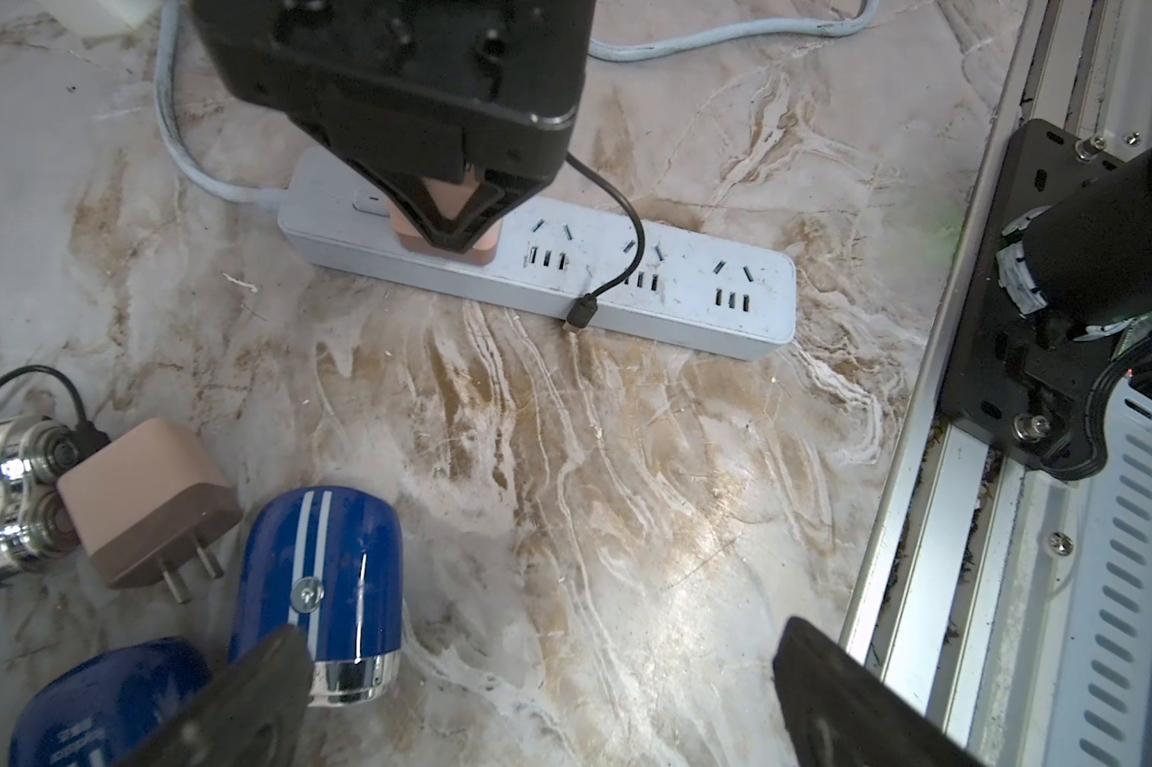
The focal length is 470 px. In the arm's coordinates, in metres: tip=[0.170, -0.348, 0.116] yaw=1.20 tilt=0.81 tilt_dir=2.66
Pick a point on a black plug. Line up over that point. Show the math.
Black plug: at (584, 305)
Where the gripper would land: (514, 600)
Offset right in the picture: about 0.027 m
Offset up in the picture: about 0.111 m
Picture right, in the arm's axes = (cos(yaw), sin(yaw)) = (cos(1.20), sin(1.20)) = (0.362, 0.932)
Picture up, in the arm's axes = (-sin(yaw), cos(yaw)) = (-0.932, 0.362)
Move = offset right * picture right + offset up * picture up = 0.027 * (0.362, 0.932) + 0.111 * (-0.932, 0.362) = (-0.094, 0.065) m
Target = tip + move = (0.170, -0.348) + (-0.094, 0.065) = (0.076, -0.283) m
Length of the move = sqrt((-0.094)^2 + 0.065^2) = 0.114 m
Already lined up (within 0.02 m)? 0.114 >= 0.02, so no
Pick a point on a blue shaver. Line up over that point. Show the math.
Blue shaver: at (320, 578)
Where the gripper would land: (514, 600)
Offset right in the picture: about -0.068 m
Offset up in the picture: about 0.009 m
Picture right, in the arm's axes = (cos(yaw), sin(yaw)) = (cos(1.20), sin(1.20)) = (0.362, 0.932)
Picture up, in the arm's axes = (-sin(yaw), cos(yaw)) = (-0.932, 0.362)
Move = offset right * picture right + offset up * picture up = -0.068 * (0.362, 0.932) + 0.009 * (-0.932, 0.362) = (-0.033, -0.060) m
Target = tip + move = (0.170, -0.348) + (-0.033, -0.060) = (0.137, -0.408) m
Length of the move = sqrt((-0.033)^2 + (-0.060)^2) = 0.068 m
Already lined up (within 0.02 m)? 0.068 >= 0.02, so no
